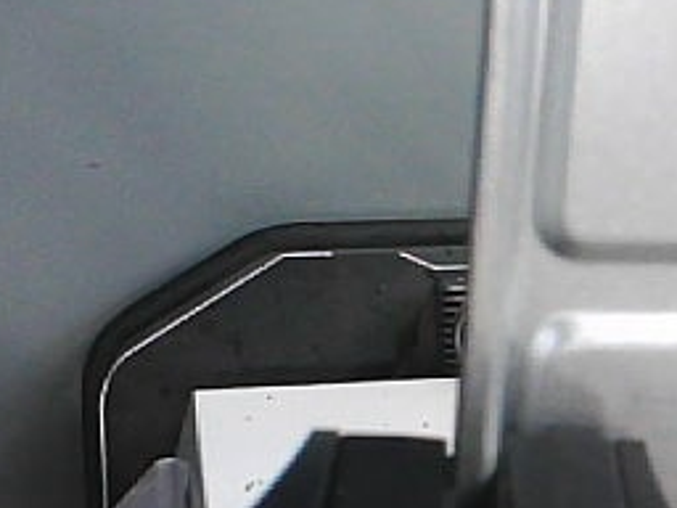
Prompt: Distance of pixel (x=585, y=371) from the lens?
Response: 5.5 in

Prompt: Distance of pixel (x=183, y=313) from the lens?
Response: 37.4 in

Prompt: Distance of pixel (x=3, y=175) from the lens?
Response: 36.9 in

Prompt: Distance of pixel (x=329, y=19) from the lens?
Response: 38.1 in

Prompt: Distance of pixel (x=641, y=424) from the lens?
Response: 5.6 in

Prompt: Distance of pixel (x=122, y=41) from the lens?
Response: 36.7 in

